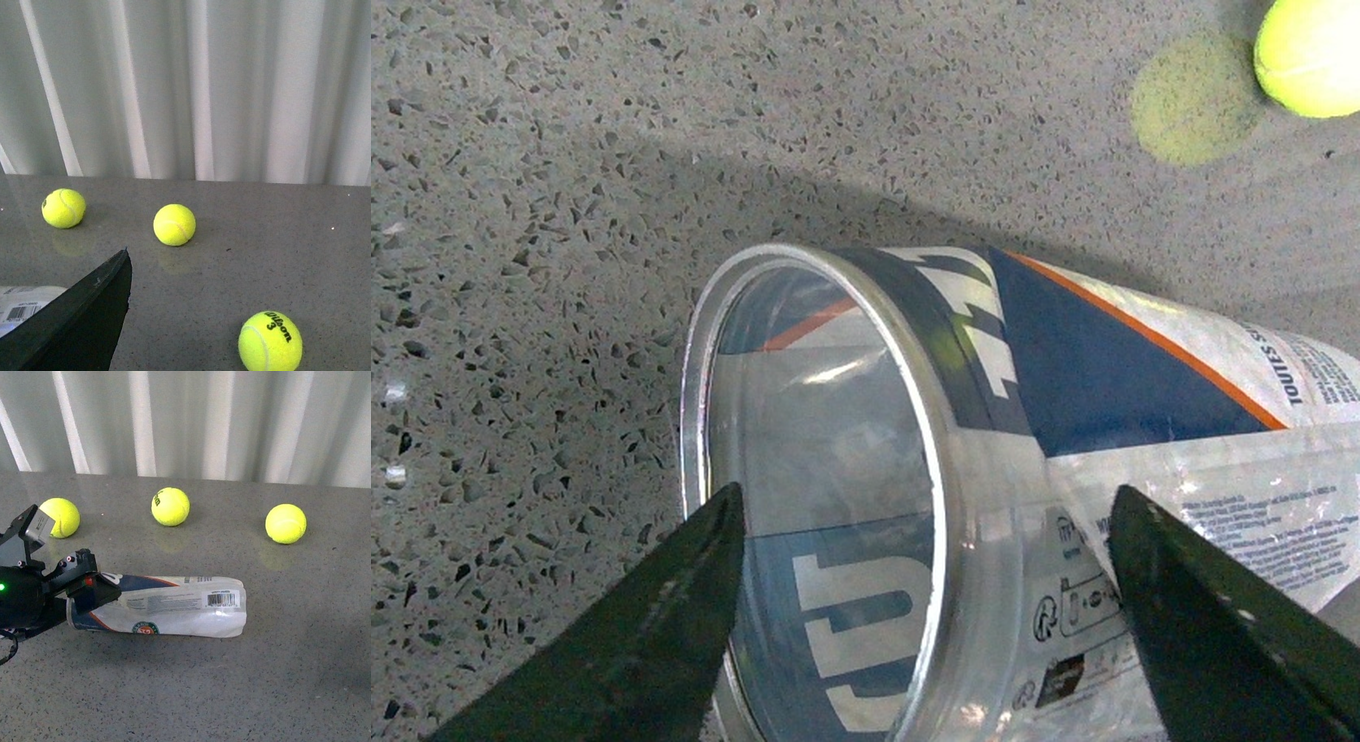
[request] can u tell if the can located at 6,307 is left or right of gripper
Format: JSON
[reply] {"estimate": "left"}
[request] For alignment with the can located at 6,307, how much vertical motion in the tool frame does the gripper need? (in cm) Format: JSON Positive means down.
[reply] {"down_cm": 19.5}
[request] Along the approach direction, how far is the can located at 6,307 past the fingertips? (in cm) Format: JSON
[reply] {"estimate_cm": 14.2}
